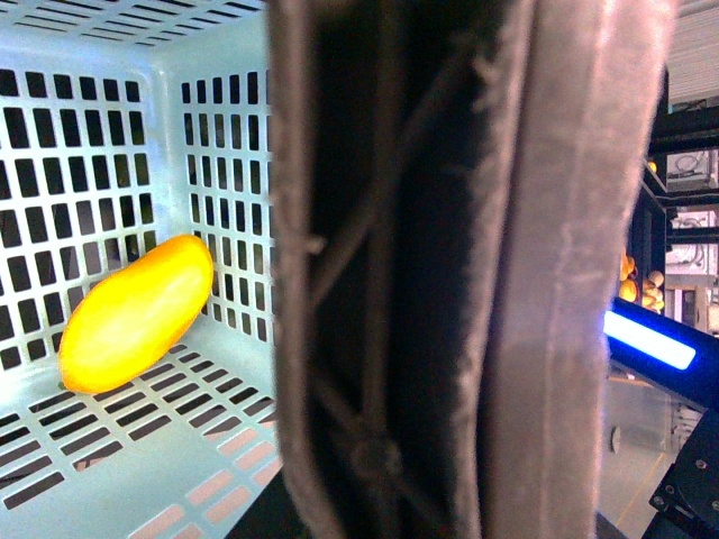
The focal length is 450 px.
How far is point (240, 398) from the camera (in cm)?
28.7
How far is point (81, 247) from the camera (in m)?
0.281
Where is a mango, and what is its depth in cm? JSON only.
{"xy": [135, 316], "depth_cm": 27.8}
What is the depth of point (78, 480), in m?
0.225
